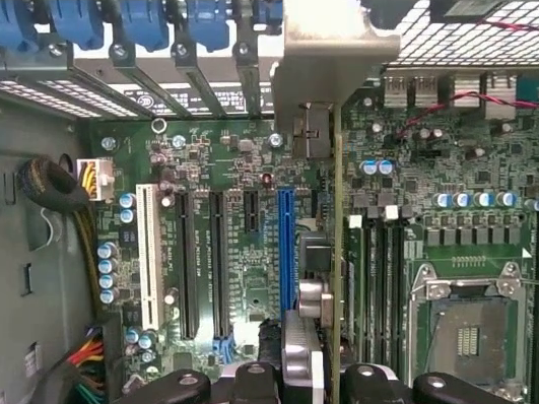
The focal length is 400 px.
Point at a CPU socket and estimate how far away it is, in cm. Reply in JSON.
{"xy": [469, 332], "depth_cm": 25.4}
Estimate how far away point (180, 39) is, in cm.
12.9
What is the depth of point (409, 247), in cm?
25.0
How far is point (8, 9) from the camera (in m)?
0.115
